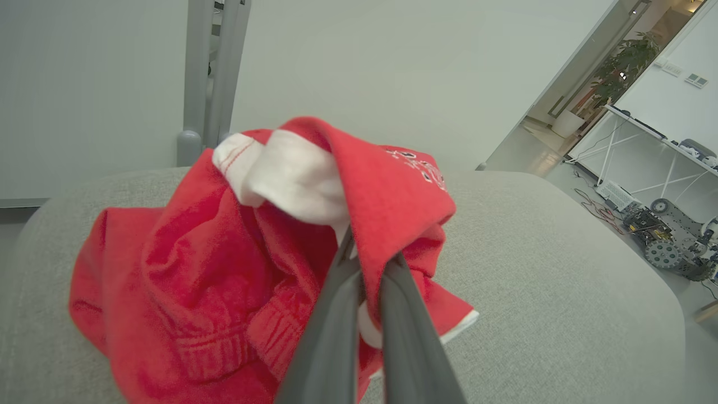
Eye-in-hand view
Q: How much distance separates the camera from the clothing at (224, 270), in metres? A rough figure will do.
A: roughly 0.12 m
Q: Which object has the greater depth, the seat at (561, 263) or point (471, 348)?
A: the seat at (561, 263)
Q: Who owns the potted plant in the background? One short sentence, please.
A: I can't tell from the photo who owns it.
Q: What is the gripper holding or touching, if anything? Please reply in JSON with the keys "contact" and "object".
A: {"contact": true, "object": "red and white garment"}
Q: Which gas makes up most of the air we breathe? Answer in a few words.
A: Nitrogen
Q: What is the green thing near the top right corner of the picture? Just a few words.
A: A potted plant
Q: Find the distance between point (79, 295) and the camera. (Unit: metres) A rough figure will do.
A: roughly 0.13 m
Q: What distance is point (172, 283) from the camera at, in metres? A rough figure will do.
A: roughly 0.11 m
